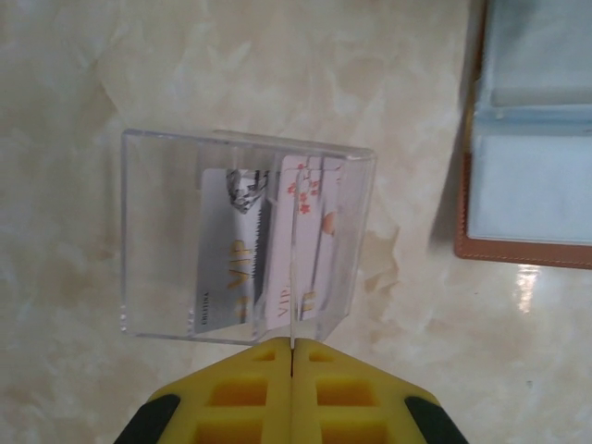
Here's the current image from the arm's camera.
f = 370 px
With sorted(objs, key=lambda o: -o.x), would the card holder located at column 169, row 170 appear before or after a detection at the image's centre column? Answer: after
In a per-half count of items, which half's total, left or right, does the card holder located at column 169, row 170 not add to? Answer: right
